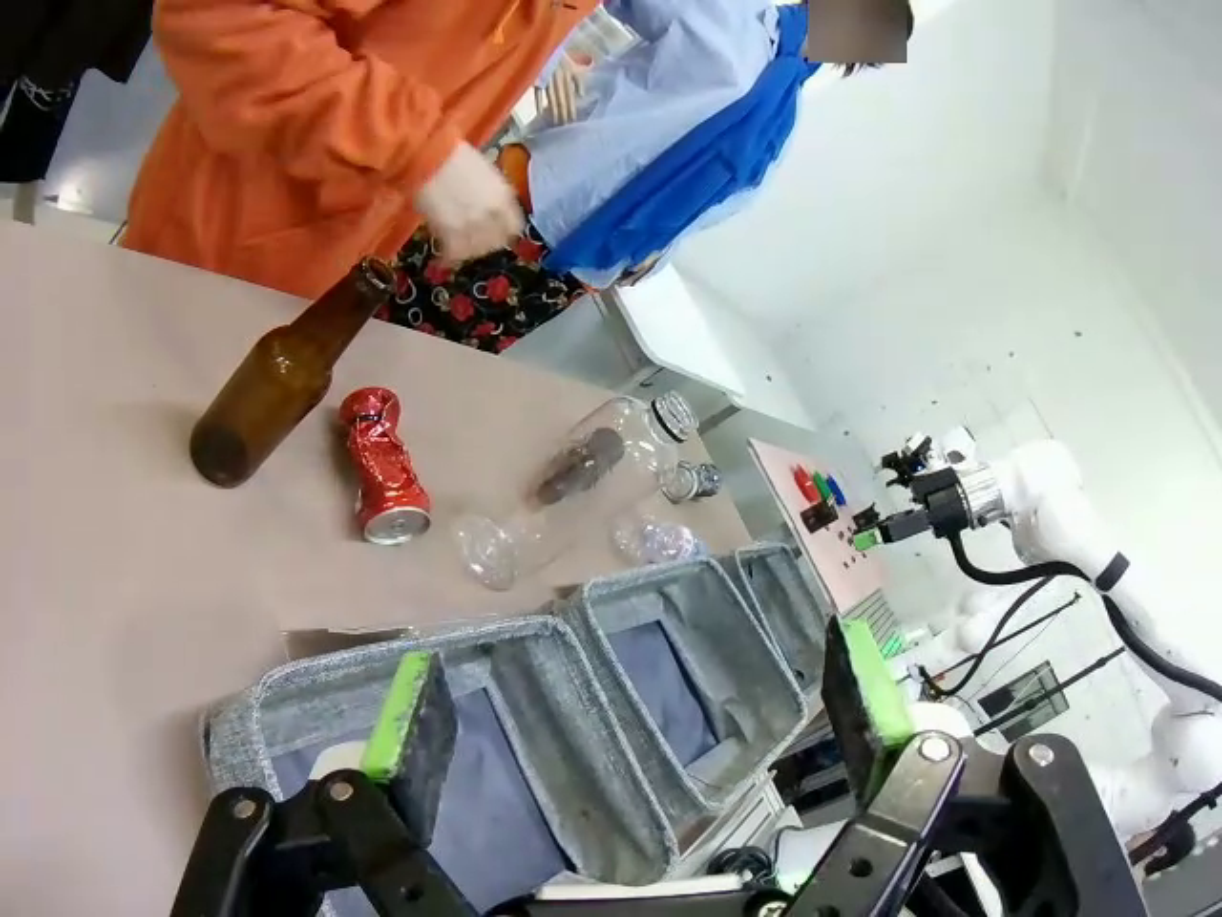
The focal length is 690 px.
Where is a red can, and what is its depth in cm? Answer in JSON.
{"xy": [382, 465], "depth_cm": 50.8}
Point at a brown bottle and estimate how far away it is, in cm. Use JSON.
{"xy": [285, 384], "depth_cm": 36.8}
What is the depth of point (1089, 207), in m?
2.701
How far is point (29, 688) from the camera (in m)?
0.248
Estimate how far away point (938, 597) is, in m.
3.290
